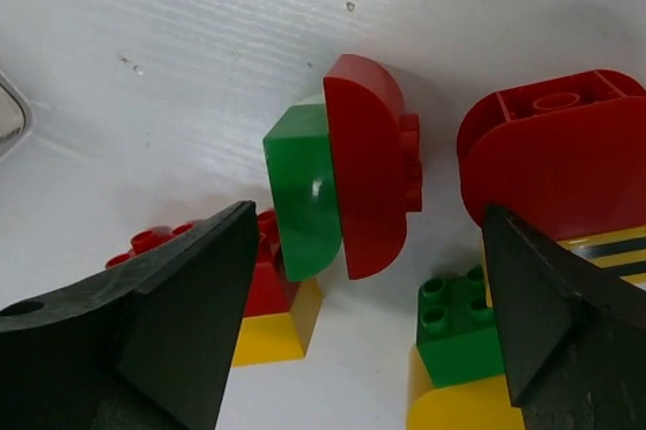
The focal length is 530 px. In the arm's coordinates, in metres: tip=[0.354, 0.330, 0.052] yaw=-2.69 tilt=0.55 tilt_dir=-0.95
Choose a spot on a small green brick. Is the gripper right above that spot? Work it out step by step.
Small green brick: pixel (456, 333)
Spot straight below the gripper: (369, 211)
Error right in the picture ≈ 0.026 m
Error up in the picture ≈ -0.044 m
Picture right, in the arm's axes = (cos(yaw), sin(yaw)) = (cos(-2.69), sin(-2.69)) = (-0.900, -0.436)
Picture up, in the arm's axes = (-sin(yaw), cos(yaw)) = (0.436, -0.900)
Move = error right × picture right + error up × picture up = 0.026 × (-0.900, -0.436) + (-0.044) × (0.436, -0.900) = (-0.043, 0.028) m
New position = tip + move = (0.354, 0.330) + (-0.043, 0.028) = (0.311, 0.358) m
Length of the move = √((-0.043)² + 0.028²) = 0.051 m
Lined up (within 0.02 m)? 0.051 ≥ 0.02, so no
